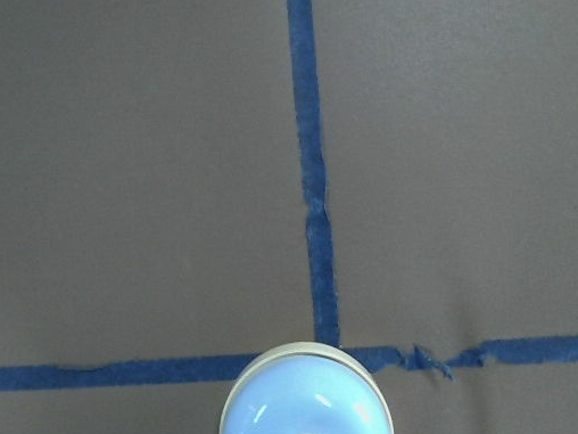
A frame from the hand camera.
1. I need the actual distance from the point at (412,304) to the point at (520,6), not the on-screen one.
0.125 m
2. For this image, determine the depth of the tape cross at pixel (323,295).
0.206 m
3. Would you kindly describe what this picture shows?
The picture shows a plain grey-brown surface marked with strips of blue tape, with a shiny, round, pale blue object with a light rim partly visible at the bottom edge.
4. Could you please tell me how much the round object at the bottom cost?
Sorry, the photo can't show its price.
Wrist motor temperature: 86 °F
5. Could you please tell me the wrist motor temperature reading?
It is 86 °F.
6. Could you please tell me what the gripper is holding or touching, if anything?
No gripper fingers are clearly visible, so I can't tell whether it is holding or touching anything.
7. Give me the direct distance from the point at (26,375) to the tape cross at pixel (323,295).
0.124 m
